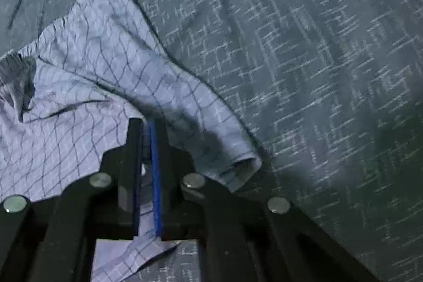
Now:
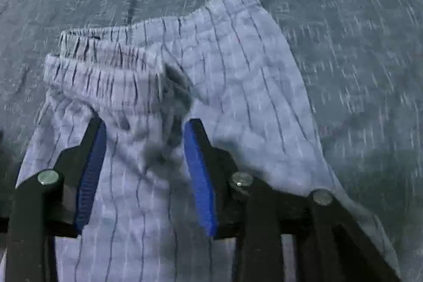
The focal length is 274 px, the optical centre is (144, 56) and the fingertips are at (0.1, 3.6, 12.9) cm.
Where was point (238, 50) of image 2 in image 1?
[97, 18]
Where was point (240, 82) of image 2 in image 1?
[99, 37]
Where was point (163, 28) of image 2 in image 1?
[53, 29]
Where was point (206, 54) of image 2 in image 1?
[78, 31]
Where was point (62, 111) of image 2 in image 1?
out of view
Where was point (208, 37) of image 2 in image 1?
[79, 20]
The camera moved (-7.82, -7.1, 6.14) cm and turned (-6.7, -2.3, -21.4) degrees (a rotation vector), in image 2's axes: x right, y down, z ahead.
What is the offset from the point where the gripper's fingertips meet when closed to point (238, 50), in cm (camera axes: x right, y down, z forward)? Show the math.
Match in image 1: (97, 18)
Lens distortion: small
Without the rotation = (97, 18) rotated by (6.7, 2.3, 21.4) degrees = (130, -27)
Shift in x = 130 − 238 = -108 px
Pixels from centre = 130 − 144 = -14 px
Depth = (focal length × move right − pixels from centre × move ahead) / shift = (274 × (-7.82) − (-14) × 6.14) / (-108) = (-2142.68 − (-85.96)) / (-108) = -2056.72 / (-108) = 19.0 cm
Right of the camera ≈ 6.8 cm
Down from the camera ≈ -0.4 cm
From the fingertips = (right, down, depth) − fingertips = (6.8, -0.4, 19.0) − (0.1, 3.6, 12.9) = (6.7, -4.0, 6.1) cm
Would the fingertips close on that exact spot? no
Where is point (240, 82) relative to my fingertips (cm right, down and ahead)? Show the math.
Match in image 1: (99, 37)
Lens distortion: small
Without the rotation = (99, 37) rotated by (6.7, 2.3, 21.4) degrees = (125, -8)
Shift in x = 125 − 240 = -115 px
Pixels from centre = 125 − 144 = -19 px
Depth = (focal length × move right − pixels from centre × move ahead) / shift = (274 × (-7.82) − (-19) × 6.14) / (-115) = (-2142.68 − (-116.66)) / (-115) = -2026.02 / (-115) = 17.6 cm
Right of the camera ≈ 6.5 cm
Down from the camera ≈ 1.8 cm
From the fingertips = (right, down, depth) − fingertips = (6.5, 1.8, 17.6) − (0.1, 3.6, 12.9) = (6.4, -1.8, 4.7) cm
Would the fingertips close on that exact spot? no
